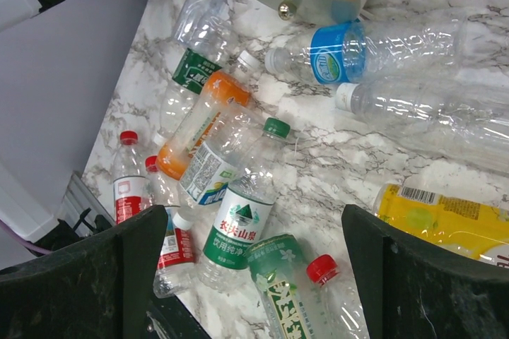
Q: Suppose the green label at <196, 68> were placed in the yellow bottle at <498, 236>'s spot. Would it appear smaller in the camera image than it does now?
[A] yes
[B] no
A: B
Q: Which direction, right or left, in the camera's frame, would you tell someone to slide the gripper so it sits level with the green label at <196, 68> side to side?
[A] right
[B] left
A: B
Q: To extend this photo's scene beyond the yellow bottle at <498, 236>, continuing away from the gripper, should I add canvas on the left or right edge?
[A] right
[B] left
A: A
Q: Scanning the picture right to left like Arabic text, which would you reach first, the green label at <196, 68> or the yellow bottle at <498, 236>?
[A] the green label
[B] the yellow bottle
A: B
